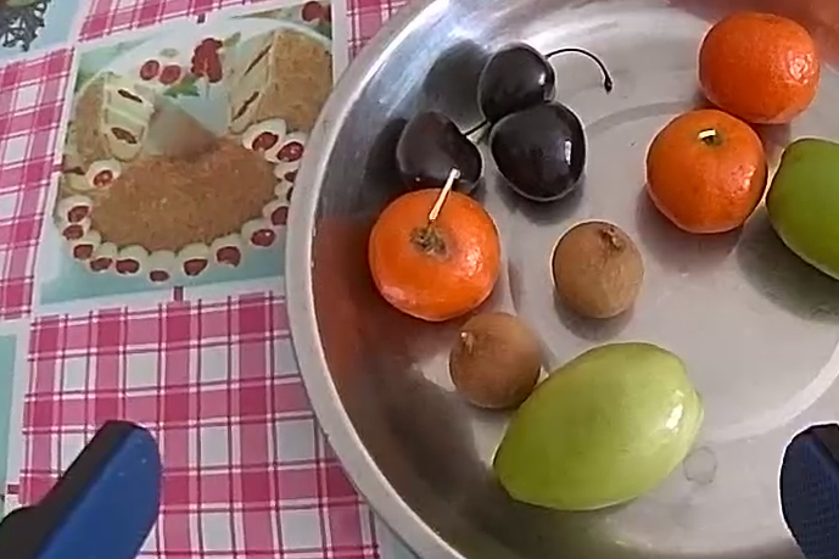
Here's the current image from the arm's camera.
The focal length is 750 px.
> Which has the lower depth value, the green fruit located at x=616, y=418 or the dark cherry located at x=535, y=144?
green fruit
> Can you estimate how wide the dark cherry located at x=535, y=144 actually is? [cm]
2.8
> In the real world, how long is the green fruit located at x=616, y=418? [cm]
5.3
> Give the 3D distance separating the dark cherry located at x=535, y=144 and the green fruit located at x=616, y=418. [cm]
8.9
